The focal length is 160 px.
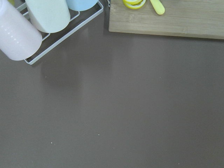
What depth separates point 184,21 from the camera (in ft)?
1.30

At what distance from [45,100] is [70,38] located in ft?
0.53

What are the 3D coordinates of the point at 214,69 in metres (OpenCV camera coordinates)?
(0.254, -0.037, 0.402)

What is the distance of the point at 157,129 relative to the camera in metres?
0.38

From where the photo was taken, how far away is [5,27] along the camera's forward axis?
249mm

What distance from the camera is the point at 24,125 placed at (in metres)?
0.37

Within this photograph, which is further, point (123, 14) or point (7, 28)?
point (123, 14)

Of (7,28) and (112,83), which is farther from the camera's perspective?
(112,83)

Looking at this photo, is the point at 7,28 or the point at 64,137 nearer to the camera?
the point at 7,28

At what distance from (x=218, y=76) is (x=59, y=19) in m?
0.39

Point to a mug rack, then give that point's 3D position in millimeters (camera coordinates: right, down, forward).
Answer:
(66, 37), at (-113, -115, 397)

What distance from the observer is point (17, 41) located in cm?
27.3

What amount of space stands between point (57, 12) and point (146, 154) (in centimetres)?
34.9

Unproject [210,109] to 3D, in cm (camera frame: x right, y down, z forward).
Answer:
(23.6, 6.0, 39.1)

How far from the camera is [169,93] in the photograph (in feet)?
1.29

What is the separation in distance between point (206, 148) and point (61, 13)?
0.43 metres

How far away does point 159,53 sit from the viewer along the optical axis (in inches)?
15.82

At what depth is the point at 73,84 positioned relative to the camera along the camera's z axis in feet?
1.27
